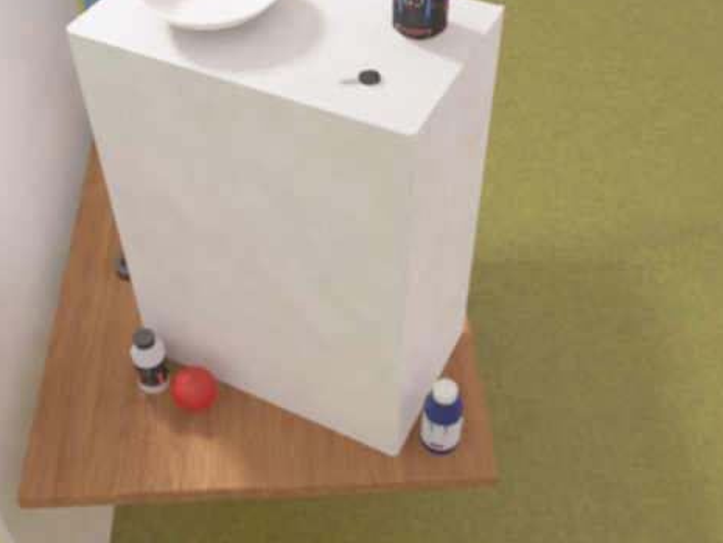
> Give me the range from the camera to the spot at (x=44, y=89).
153 cm
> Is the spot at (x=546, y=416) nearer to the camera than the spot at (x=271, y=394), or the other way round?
The spot at (x=271, y=394)
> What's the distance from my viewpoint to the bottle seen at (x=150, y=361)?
131 cm
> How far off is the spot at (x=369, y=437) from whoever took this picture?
130 cm
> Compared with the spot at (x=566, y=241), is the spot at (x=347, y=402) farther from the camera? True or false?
False
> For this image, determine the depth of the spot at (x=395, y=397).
120 cm
